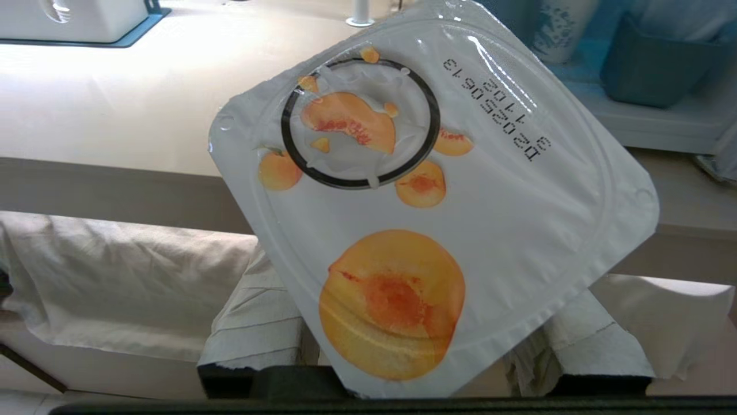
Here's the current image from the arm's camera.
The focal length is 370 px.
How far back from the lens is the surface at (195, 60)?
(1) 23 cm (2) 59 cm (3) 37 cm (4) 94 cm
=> (2) 59 cm
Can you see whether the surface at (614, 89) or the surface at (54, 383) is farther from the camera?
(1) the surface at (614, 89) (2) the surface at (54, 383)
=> (2) the surface at (54, 383)
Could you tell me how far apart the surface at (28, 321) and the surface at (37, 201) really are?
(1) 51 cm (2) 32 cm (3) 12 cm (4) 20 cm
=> (1) 51 cm
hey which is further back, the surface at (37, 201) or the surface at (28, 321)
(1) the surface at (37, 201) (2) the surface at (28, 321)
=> (2) the surface at (28, 321)
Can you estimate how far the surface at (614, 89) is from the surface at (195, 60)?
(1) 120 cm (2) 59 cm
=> (2) 59 cm
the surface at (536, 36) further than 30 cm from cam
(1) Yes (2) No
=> (1) Yes
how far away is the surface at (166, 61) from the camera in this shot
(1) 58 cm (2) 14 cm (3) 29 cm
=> (1) 58 cm
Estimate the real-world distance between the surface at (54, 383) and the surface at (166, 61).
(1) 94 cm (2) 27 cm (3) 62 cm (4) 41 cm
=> (1) 94 cm
